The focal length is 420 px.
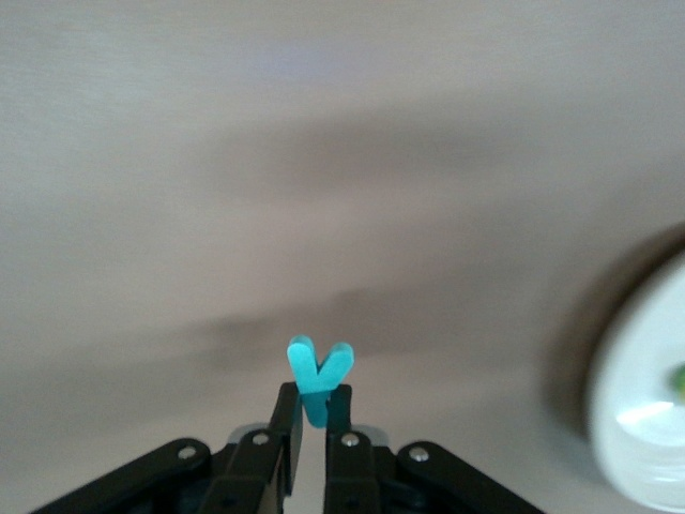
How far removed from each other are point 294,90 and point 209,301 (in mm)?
105

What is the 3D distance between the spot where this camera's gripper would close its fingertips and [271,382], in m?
0.06

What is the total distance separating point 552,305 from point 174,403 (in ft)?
0.69

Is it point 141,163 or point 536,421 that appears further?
point 536,421

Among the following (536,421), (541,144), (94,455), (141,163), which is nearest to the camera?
(141,163)

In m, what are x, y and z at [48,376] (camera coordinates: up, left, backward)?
(-0.058, 0.146, -0.202)

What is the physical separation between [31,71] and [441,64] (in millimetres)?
166

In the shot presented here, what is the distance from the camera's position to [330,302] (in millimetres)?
209

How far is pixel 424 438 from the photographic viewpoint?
0.24m

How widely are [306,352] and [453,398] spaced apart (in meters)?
0.13

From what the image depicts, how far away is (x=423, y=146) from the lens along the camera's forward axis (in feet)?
0.62

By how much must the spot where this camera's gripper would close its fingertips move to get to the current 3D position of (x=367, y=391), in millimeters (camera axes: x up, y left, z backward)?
(-14, -23, -66)

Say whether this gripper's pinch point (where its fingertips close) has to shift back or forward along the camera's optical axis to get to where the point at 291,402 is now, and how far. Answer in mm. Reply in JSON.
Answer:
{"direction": "back", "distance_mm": 21}

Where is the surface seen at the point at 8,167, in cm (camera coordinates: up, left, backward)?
(3.8, 14.0, -17.1)

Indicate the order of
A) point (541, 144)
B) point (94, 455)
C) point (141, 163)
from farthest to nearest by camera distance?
point (94, 455) → point (541, 144) → point (141, 163)

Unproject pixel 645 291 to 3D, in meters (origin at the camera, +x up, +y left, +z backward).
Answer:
(-0.018, -0.162, -0.221)

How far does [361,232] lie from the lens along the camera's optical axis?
199 mm

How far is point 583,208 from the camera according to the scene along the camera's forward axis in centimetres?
21.0

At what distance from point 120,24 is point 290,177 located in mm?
88

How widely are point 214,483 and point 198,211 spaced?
12.3cm

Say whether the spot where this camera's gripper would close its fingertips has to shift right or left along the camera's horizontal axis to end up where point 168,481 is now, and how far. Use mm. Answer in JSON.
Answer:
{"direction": "left", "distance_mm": 32}

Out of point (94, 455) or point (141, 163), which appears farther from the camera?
point (94, 455)

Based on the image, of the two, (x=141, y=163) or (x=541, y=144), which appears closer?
(x=141, y=163)

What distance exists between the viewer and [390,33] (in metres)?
0.17

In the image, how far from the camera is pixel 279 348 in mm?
214

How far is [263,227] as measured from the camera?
192mm

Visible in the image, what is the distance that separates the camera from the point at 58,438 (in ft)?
0.70
